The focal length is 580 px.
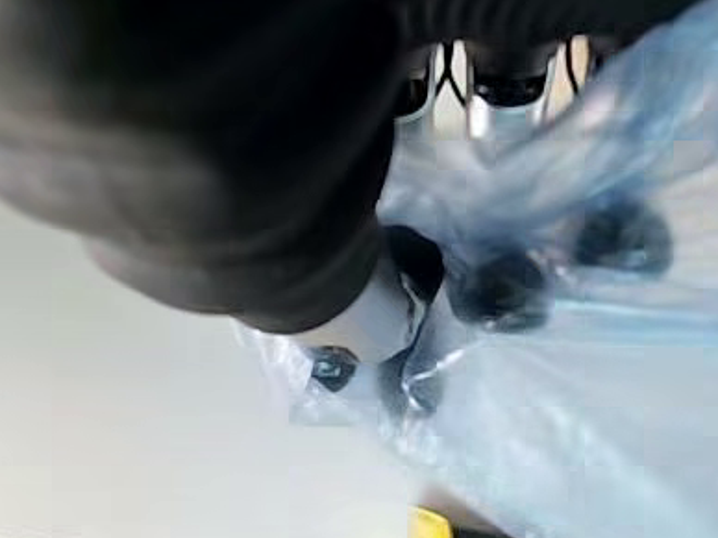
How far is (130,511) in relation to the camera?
1.377 metres

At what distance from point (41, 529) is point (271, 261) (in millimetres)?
1594

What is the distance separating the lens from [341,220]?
0.078 metres

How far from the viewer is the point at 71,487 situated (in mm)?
1378

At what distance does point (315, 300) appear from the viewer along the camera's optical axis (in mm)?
89

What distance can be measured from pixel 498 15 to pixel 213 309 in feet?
0.208

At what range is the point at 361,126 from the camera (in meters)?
0.066

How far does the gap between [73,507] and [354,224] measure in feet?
5.157

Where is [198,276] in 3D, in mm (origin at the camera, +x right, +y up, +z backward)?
(-23, -1, -86)

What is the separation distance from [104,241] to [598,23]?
0.221 ft

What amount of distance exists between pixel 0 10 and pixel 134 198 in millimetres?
28

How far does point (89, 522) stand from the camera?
1359 mm

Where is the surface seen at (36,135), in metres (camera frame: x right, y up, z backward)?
(-0.034, 0.014, -0.065)

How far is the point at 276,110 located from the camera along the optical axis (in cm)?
5.5

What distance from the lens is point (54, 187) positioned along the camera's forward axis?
7.7 centimetres

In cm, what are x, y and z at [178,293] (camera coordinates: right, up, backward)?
(-2.9, -0.4, -9.4)

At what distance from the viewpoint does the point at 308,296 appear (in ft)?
0.291
